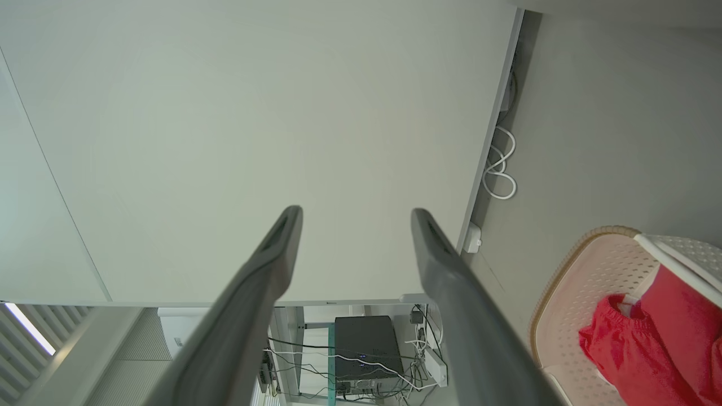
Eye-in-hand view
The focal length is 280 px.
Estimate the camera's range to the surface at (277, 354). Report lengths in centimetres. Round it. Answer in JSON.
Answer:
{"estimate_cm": 122}
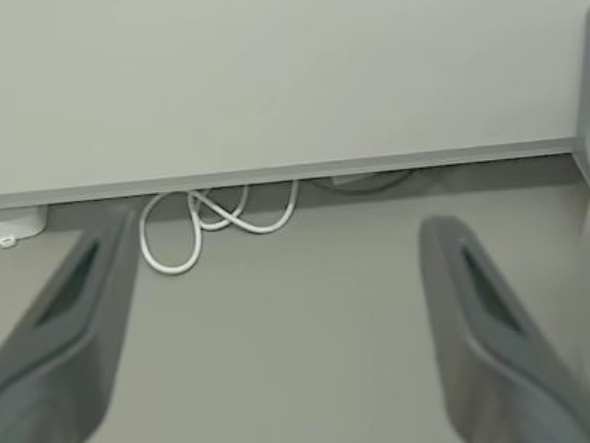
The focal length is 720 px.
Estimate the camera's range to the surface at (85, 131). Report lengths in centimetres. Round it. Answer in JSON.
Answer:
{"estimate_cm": 79}
